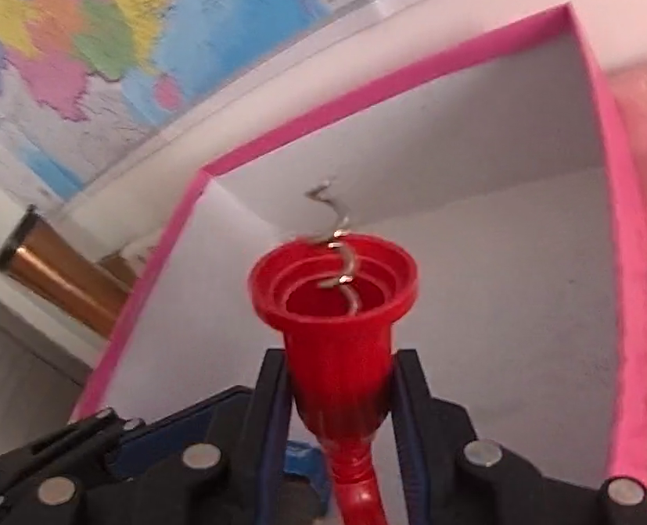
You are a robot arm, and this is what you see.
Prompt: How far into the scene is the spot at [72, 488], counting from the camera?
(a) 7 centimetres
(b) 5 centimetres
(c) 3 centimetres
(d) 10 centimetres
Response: a

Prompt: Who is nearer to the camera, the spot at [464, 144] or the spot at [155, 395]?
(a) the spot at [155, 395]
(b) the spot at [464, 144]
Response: b

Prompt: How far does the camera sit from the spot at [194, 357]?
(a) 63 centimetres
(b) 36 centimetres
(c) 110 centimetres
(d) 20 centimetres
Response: b

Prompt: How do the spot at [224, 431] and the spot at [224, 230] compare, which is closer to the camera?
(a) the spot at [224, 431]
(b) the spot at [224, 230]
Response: a

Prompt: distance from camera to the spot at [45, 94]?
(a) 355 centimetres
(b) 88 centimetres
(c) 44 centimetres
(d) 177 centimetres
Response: c

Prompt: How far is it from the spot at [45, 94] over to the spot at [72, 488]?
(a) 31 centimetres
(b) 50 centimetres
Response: b

